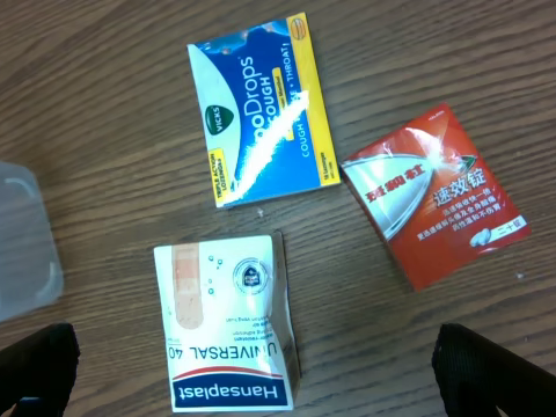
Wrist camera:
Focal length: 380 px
Tell me whether the spot at (415, 241) is closer to the camera than the spot at (342, 61). Answer in JSON. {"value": true}
Could you estimate how far the spot at (512, 93) is from the camera (millimetres)? Answer in JSON. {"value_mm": 249}
Where along the depth axis is the spot at (187, 343), counting from the camera (millimetres)? Answer in JSON. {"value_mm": 229}
Give me the depth of the spot at (167, 64). I need it in millimetres. Answer in JSON. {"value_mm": 279}
Of the spot at (256, 246) and the spot at (174, 178), is the latter farther from the camera? Answer in JSON. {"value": true}
Distance, the spot at (256, 246) to the spot at (415, 241) (millimetres)? Answer in JSON. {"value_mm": 92}
How far are the spot at (174, 178) and the spot at (342, 61) from each other (millimetres)? Answer in JSON. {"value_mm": 146}
